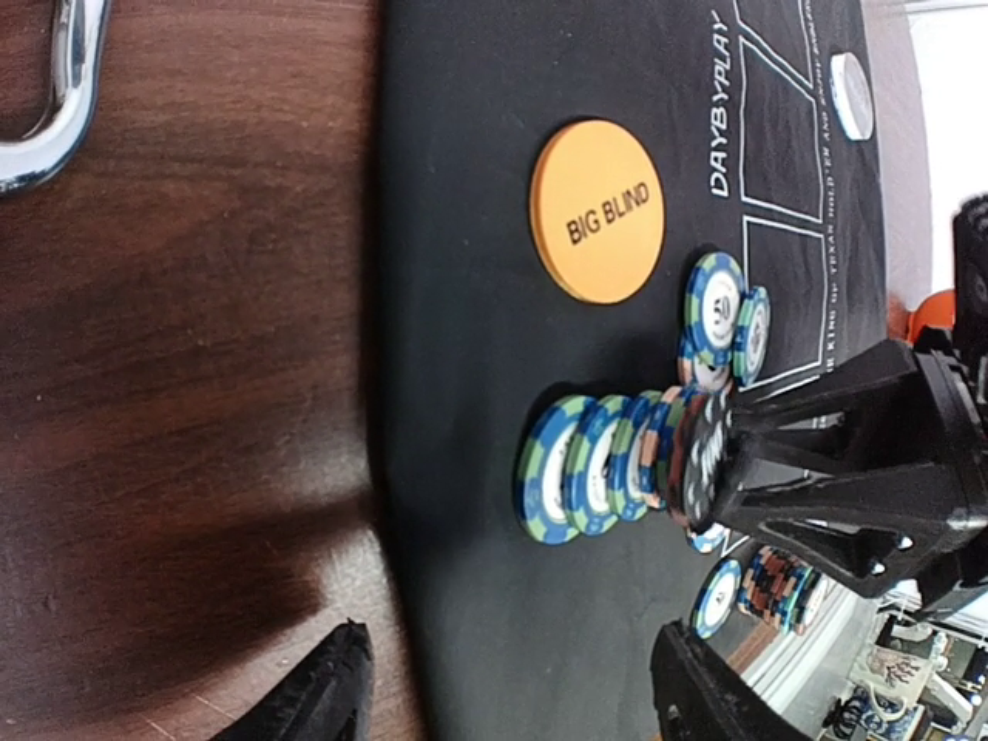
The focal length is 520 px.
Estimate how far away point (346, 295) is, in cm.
9.7
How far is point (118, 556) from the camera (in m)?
0.075
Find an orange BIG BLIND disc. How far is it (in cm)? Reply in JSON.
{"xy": [598, 201], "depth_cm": 12.5}
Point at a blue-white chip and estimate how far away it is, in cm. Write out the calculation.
Pixel: (544, 517)
Edge pixels: (542, 542), (560, 401)
Size in the image = sqrt((560 - 542)^2 + (542 - 401)^2) = 142 px
Real size: about 3.6 cm
Distance = focal length * real size / size in the image = 520 * 3.6 / 142 = 13.2 cm
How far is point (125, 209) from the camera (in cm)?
6.9
